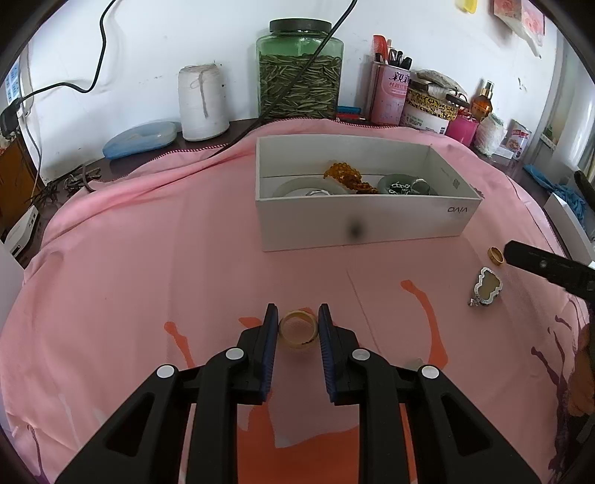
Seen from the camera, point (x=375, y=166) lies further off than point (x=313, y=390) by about 111 mm.
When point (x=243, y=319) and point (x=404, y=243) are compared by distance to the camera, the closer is point (x=243, y=319).
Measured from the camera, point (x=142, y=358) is 107 mm away.
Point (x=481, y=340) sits 118 mm from the camera.
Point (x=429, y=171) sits 208 mm from the camera.
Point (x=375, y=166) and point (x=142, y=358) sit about 260 mm from each other.
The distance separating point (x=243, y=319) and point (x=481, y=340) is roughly 169 mm.
